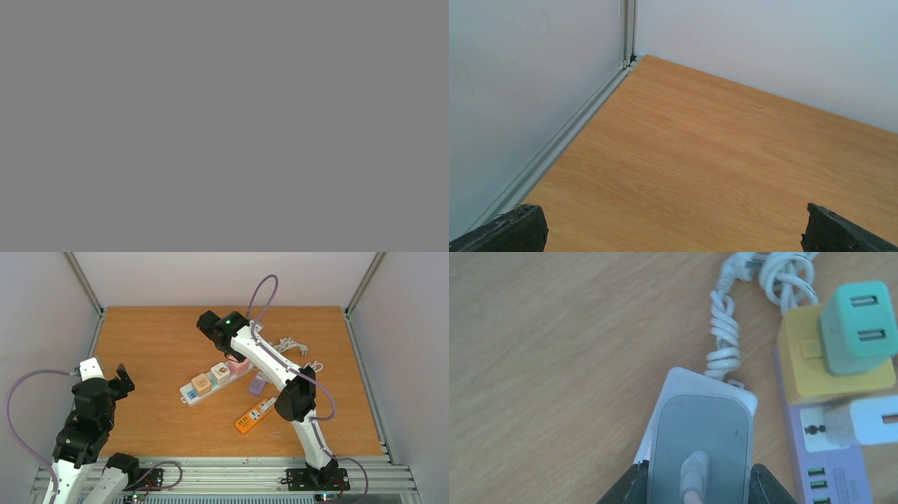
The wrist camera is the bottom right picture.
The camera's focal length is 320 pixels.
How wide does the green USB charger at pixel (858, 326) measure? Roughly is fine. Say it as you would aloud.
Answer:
Forty millimetres.
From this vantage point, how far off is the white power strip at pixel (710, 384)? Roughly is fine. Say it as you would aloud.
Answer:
Two hundred fifty-eight millimetres.
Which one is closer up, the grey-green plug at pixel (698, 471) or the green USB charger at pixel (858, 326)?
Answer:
The grey-green plug.
